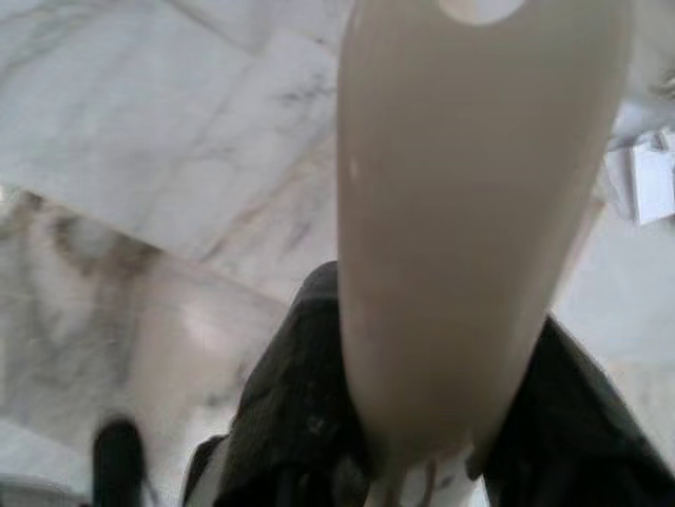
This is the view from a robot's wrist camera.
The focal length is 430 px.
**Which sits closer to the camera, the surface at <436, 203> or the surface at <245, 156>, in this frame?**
the surface at <436, 203>

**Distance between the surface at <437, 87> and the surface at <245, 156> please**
66.3 centimeters

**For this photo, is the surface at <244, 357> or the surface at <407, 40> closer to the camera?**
the surface at <407, 40>

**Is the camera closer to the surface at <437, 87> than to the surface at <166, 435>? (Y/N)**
Y

